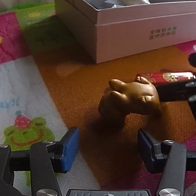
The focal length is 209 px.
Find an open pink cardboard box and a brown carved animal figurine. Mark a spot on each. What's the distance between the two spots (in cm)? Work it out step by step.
Open pink cardboard box: pixel (135, 35), depth ≈ 25.0 cm
Brown carved animal figurine: pixel (129, 100), depth ≈ 15.5 cm
Gap across the image ≈ 7.3 cm
Depth gap = 25.0 - 15.5 = 9.5 cm
Total distance = √(gap across the image² + depth gap²) = √(7.3² + 9.5²) = 12.0 cm
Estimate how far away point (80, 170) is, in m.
0.143
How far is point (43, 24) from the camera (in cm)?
34.5
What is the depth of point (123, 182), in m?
0.137
